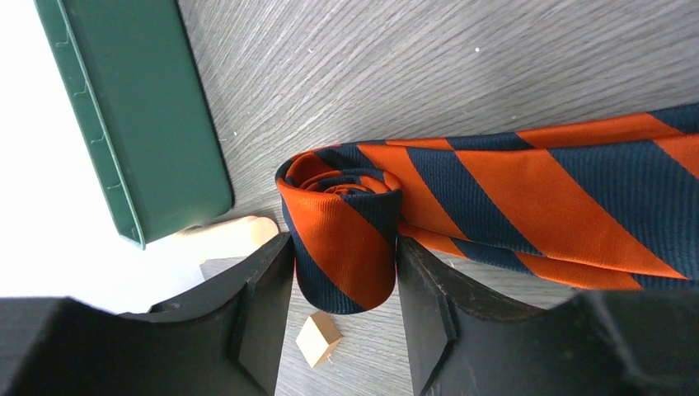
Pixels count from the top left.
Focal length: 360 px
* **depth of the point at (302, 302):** 284 millimetres
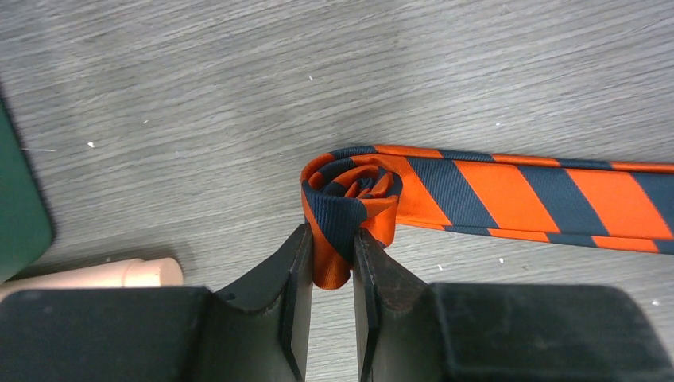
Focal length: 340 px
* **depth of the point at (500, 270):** 200 millimetres
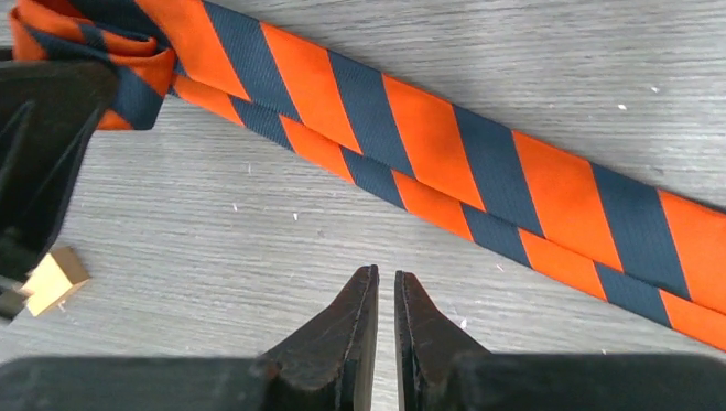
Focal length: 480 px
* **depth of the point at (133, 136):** 262 millimetres
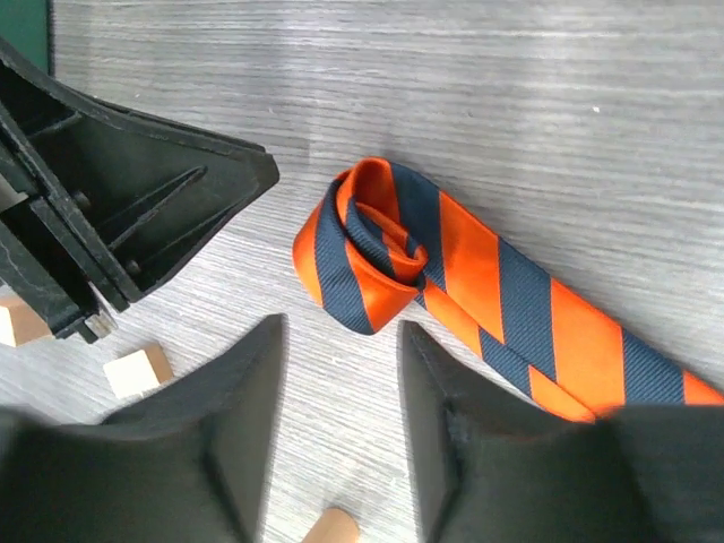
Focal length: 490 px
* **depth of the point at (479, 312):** 200 millimetres
